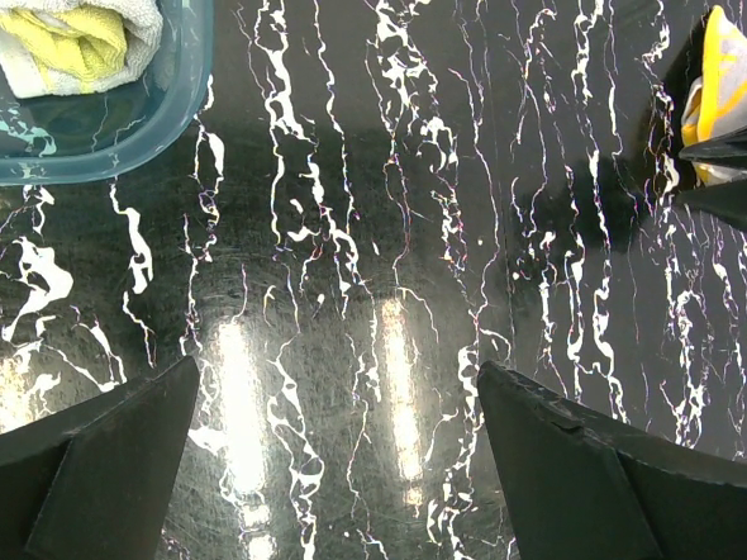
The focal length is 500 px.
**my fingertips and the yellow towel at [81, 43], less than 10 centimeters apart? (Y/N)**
N

